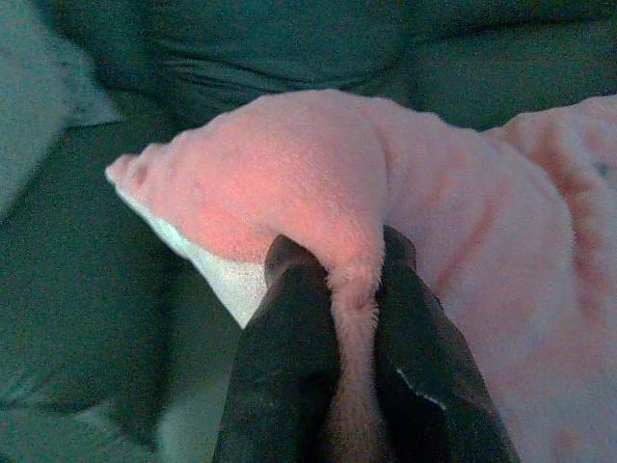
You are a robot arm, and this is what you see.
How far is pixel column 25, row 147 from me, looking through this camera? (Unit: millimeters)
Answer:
467 millimeters or so.
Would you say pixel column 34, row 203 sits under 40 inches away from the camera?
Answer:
Yes.
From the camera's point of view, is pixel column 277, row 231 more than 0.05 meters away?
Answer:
Yes.
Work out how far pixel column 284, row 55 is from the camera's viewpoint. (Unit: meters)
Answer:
Its depth is about 0.673 meters.
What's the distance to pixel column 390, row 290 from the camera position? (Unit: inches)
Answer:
Pixel column 390, row 290 sits about 2.6 inches away.
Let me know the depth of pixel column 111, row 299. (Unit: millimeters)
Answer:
The depth is 391 millimeters.
